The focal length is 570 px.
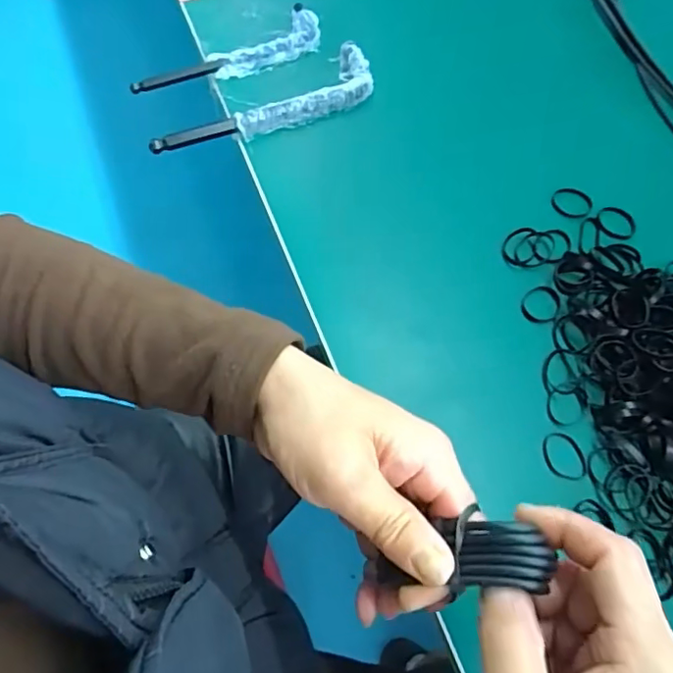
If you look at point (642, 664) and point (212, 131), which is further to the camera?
point (212, 131)

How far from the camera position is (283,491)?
1.897 feet

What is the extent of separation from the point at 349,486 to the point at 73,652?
10.6 centimetres

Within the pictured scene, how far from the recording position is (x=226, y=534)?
40.9 centimetres

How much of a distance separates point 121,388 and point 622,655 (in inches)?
9.30

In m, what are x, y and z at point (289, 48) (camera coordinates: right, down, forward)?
(-0.037, -0.227, 0.445)

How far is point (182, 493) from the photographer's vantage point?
15.47 inches

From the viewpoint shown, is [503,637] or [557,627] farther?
[557,627]

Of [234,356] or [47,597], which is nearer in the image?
[47,597]

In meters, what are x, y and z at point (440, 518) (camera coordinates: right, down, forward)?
(0.042, 0.073, 0.228)

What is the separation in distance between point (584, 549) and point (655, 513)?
0.487 ft

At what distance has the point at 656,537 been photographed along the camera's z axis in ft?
1.049

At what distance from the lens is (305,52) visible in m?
0.452

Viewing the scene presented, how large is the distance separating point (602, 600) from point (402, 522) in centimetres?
7.3

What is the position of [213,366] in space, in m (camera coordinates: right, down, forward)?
(-0.055, 0.013, 0.251)

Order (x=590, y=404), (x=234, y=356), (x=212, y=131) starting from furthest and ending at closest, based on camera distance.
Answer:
(x=212, y=131)
(x=590, y=404)
(x=234, y=356)

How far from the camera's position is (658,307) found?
1.166 feet

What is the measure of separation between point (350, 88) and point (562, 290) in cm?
21.6

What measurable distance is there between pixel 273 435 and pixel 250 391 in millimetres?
24

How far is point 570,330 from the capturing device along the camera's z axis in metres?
0.367

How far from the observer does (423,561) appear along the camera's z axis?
0.701 feet

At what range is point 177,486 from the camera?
39.2cm

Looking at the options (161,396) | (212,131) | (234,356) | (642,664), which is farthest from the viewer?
(212,131)
